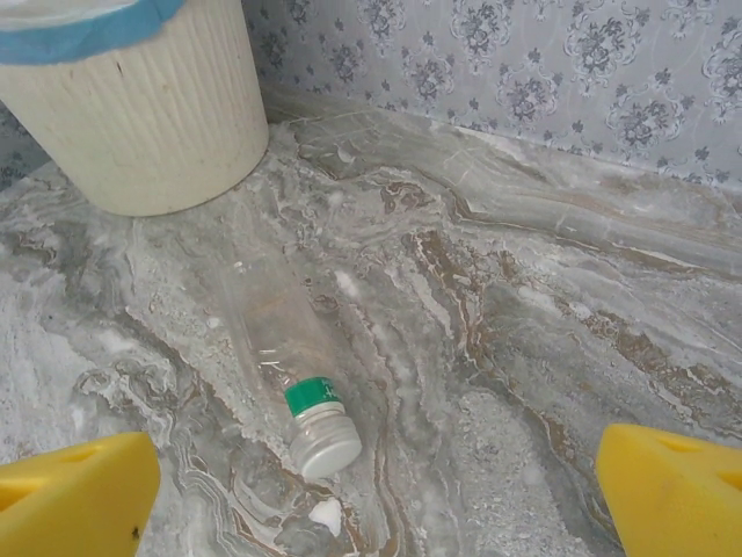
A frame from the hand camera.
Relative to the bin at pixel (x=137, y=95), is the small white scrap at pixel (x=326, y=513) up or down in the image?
down
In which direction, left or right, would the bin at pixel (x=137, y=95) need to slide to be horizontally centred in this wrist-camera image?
right
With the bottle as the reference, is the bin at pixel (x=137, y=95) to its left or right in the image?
left
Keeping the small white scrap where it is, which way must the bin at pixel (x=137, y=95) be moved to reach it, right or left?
right
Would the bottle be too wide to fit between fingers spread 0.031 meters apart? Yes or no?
yes
